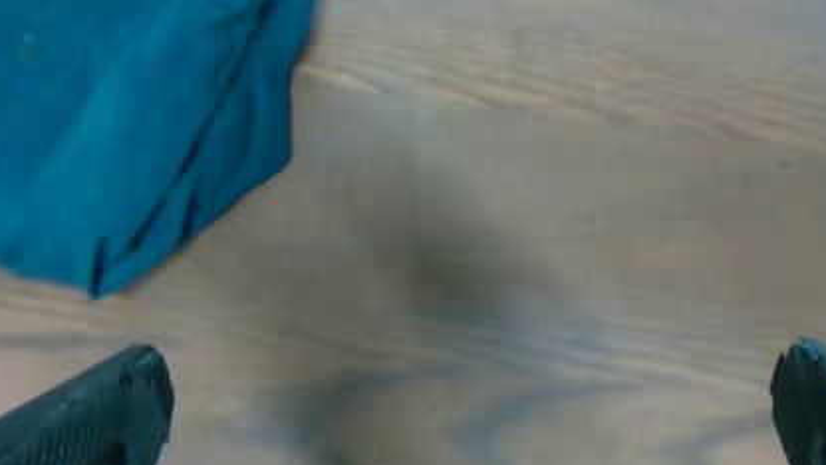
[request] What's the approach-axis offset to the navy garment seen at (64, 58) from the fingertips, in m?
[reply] 0.305 meters more.
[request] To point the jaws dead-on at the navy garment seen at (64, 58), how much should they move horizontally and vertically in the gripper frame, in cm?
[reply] Move the gripper 25.0 centimeters left and 5.0 centimeters down.
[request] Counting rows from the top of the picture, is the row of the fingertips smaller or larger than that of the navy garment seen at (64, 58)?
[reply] The row number is larger for the fingertips.
